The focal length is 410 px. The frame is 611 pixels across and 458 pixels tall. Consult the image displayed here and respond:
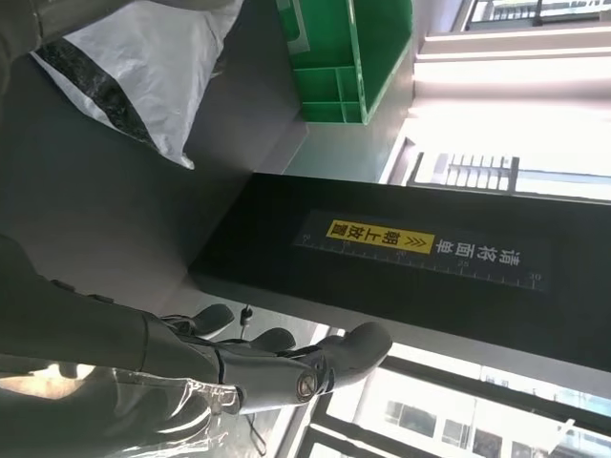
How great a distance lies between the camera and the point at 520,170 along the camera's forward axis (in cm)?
391.7

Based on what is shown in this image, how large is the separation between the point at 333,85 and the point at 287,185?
6.77 inches

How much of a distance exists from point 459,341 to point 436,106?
397.5 centimetres

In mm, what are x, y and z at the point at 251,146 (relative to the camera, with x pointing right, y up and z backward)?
(-61, 92, -456)

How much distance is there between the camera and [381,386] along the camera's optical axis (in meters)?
3.076

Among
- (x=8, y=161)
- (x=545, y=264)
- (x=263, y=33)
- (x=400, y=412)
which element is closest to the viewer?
(x=8, y=161)

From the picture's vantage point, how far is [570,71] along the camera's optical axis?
3296 mm

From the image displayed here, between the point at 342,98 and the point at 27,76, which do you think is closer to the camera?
the point at 27,76

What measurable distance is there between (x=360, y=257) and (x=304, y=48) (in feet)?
0.977

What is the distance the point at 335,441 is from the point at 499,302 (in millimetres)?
2878

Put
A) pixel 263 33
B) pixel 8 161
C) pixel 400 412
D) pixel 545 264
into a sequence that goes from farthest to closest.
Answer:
pixel 400 412 > pixel 263 33 > pixel 545 264 > pixel 8 161

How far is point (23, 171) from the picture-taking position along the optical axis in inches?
9.33

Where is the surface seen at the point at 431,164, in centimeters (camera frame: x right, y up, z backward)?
(126.4, 65.3, -426.6)

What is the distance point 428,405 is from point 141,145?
305.1cm

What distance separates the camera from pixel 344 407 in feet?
9.971

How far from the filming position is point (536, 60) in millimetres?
3372

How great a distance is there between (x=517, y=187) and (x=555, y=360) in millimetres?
3957

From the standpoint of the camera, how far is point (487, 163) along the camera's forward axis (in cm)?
408.7

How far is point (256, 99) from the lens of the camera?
456 millimetres

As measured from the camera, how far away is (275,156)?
0.508m

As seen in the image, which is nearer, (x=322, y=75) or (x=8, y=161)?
(x=8, y=161)

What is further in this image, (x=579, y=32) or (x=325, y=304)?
(x=579, y=32)

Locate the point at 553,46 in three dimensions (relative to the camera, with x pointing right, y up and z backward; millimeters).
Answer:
(2009, 1489, -3475)
